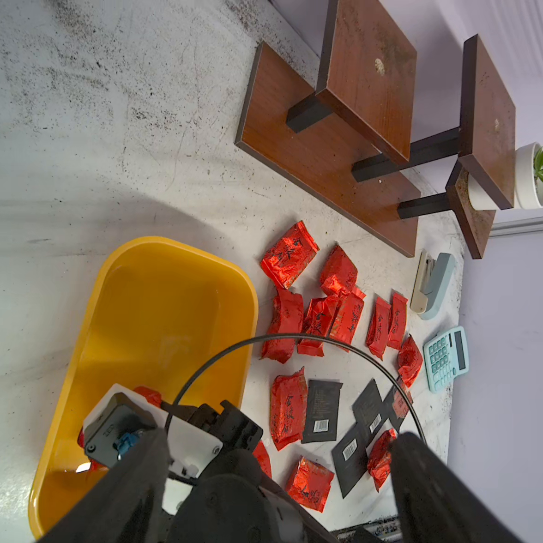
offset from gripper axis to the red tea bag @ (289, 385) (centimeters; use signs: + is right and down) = (0.9, 24.1)
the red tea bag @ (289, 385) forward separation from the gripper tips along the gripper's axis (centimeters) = 26.1
